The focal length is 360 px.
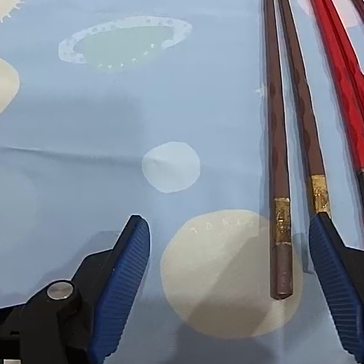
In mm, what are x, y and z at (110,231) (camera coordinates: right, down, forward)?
(-29, 21, 142)

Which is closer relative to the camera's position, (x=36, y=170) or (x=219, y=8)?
(x=36, y=170)

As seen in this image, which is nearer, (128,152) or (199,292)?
(199,292)

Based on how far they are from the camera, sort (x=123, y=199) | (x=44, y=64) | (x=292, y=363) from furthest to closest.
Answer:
1. (x=44, y=64)
2. (x=123, y=199)
3. (x=292, y=363)

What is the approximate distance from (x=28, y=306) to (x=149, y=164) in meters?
0.087

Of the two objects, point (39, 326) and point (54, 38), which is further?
point (54, 38)

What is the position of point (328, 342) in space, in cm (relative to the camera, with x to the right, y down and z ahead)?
(5.2, 6.3, 11.8)

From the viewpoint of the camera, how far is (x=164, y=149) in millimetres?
155

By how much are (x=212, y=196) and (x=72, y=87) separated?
0.091 meters

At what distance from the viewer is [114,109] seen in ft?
0.541

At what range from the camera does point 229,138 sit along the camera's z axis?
15.5 cm

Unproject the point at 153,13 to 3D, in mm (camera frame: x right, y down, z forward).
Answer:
(-18, -96, 190)

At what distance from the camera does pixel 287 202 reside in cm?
13.9

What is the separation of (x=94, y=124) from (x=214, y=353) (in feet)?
0.366

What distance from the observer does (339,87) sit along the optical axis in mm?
160

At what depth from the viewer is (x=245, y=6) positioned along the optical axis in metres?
0.189

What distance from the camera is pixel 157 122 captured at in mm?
161

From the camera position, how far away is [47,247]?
5.51 inches

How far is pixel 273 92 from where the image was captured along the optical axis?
162 millimetres

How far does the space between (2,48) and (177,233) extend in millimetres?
155

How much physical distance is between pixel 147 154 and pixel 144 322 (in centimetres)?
7.1

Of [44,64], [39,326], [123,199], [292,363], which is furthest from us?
[44,64]

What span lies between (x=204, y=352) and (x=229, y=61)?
13.6 centimetres
